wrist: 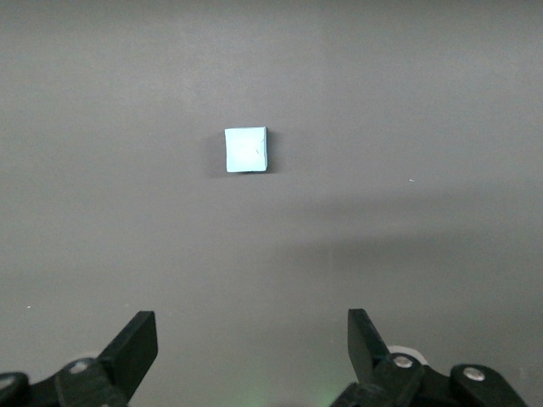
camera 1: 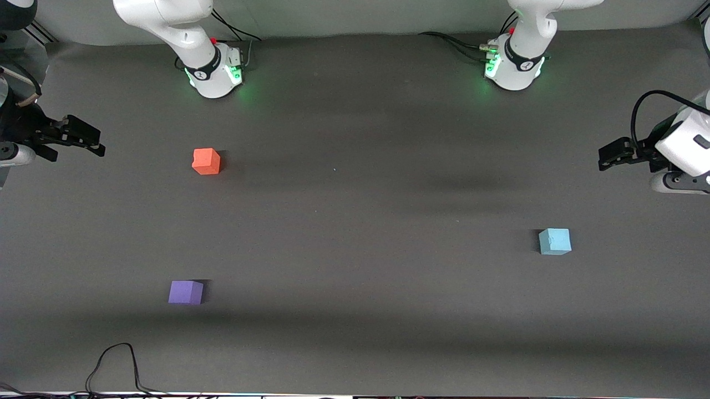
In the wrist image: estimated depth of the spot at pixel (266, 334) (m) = 0.606
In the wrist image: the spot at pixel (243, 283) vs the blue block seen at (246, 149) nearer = blue block seen at (246, 149)
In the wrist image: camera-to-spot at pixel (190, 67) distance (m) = 0.502
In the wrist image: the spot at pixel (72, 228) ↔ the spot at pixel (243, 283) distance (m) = 0.312
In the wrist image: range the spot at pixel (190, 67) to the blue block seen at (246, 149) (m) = 0.158
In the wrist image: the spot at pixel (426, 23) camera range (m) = 0.477
